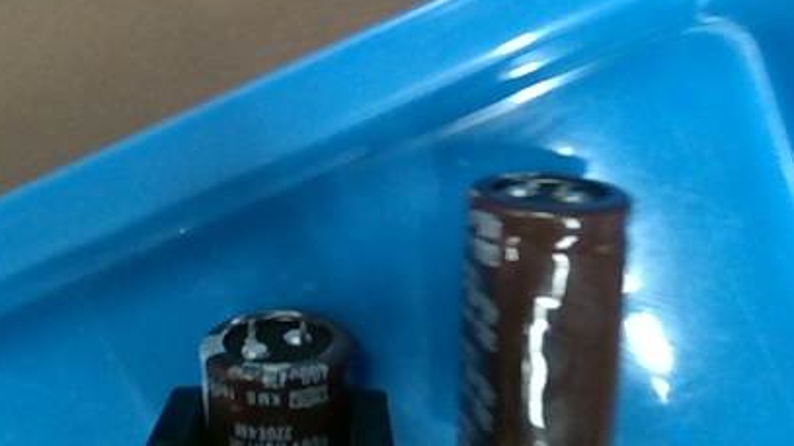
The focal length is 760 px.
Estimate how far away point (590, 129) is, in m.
0.149
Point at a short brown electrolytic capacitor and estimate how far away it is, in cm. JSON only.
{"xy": [272, 439], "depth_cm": 13.4}
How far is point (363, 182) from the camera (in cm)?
15.4
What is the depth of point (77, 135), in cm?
16.0
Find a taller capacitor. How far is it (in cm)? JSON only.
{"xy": [539, 341], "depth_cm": 13.1}
